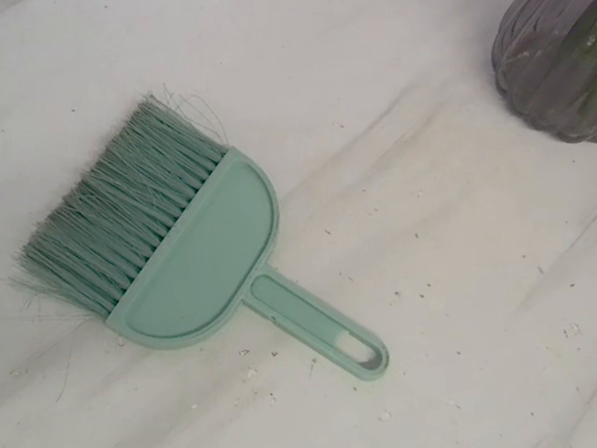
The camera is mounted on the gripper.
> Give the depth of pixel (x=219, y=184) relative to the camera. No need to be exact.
About 0.35 metres.
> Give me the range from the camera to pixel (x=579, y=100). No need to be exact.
About 0.37 metres.
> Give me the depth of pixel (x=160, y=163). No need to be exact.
About 0.35 metres.
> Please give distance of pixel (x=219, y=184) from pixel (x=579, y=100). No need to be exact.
About 0.21 metres.
